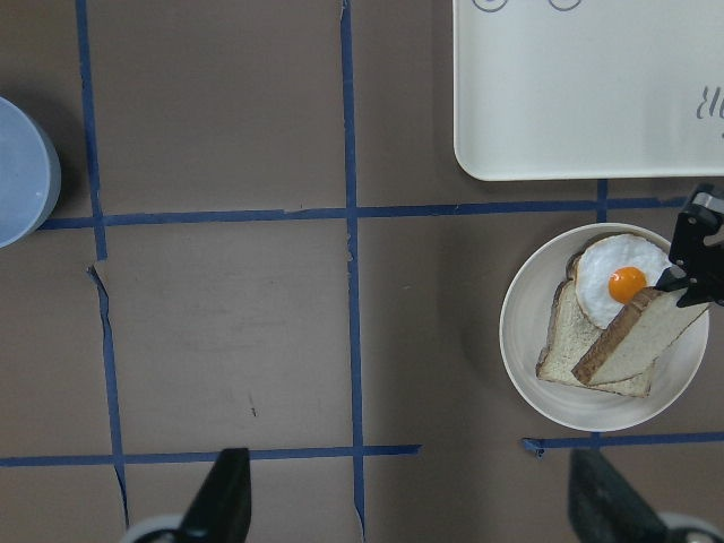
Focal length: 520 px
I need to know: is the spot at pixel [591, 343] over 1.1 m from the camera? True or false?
False.

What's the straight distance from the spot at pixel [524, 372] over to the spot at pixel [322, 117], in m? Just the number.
0.32

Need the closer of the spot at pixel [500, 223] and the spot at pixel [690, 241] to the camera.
spot at pixel [690, 241]

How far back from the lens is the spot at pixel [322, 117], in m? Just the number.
0.50

